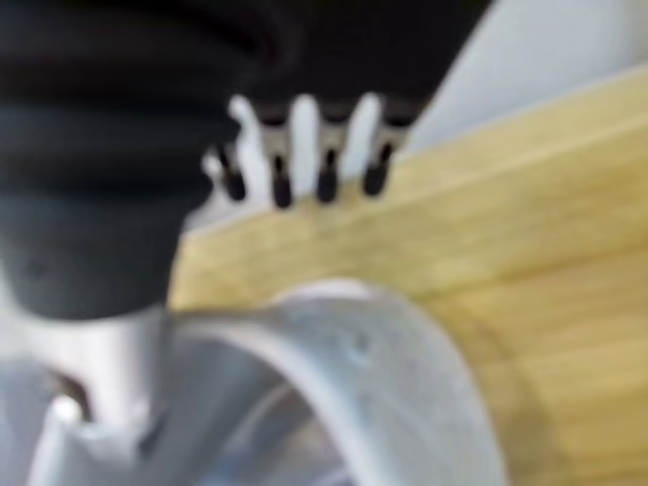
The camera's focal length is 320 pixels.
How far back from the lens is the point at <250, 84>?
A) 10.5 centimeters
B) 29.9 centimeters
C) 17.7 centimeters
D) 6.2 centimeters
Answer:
D)
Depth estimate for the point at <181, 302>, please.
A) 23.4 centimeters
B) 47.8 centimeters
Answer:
A)
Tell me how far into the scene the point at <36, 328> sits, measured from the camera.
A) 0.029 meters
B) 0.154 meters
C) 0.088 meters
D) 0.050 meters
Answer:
C)
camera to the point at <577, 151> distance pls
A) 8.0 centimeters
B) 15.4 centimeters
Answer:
B)
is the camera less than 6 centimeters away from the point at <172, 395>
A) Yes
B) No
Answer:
B)
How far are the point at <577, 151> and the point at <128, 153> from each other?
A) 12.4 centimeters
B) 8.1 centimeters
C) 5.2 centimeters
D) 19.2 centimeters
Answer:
D)
